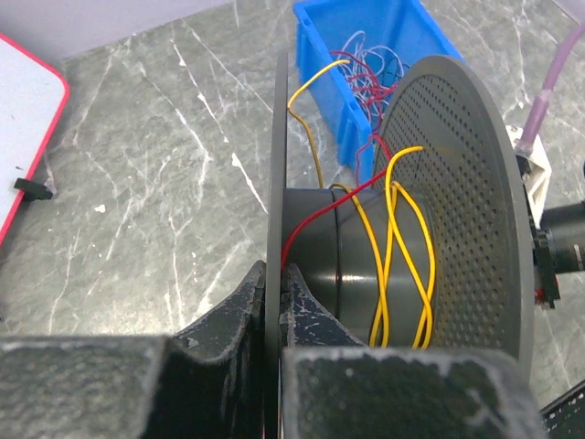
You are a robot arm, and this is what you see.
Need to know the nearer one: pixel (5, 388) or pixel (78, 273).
Pixel (5, 388) is in front.

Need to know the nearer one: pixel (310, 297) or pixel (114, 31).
Pixel (310, 297) is in front.

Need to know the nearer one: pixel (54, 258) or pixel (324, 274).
Pixel (324, 274) is in front.

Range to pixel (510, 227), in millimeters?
Estimated at 110 mm.

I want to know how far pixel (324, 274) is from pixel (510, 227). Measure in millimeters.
Just about 70 mm.

